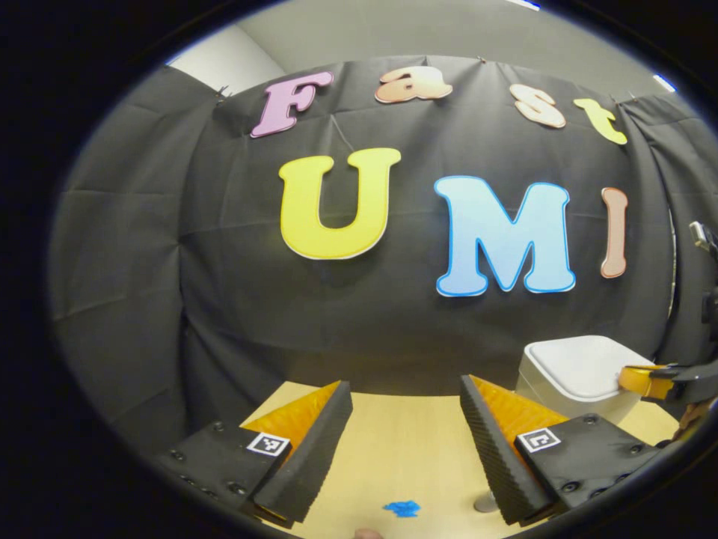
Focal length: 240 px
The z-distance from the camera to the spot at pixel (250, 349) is 26.5 inches.
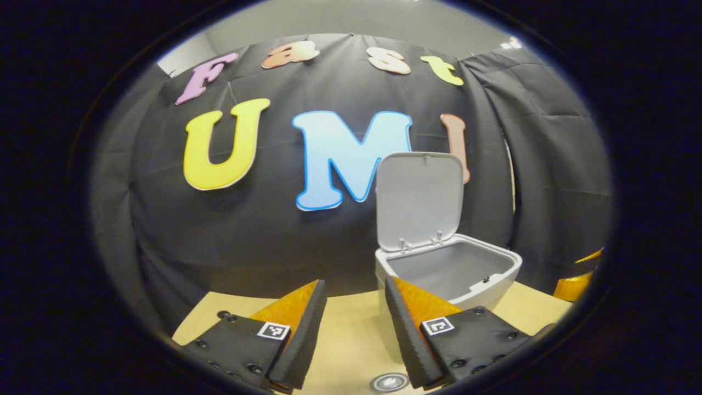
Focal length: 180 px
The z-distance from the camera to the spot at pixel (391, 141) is 20.2 inches.
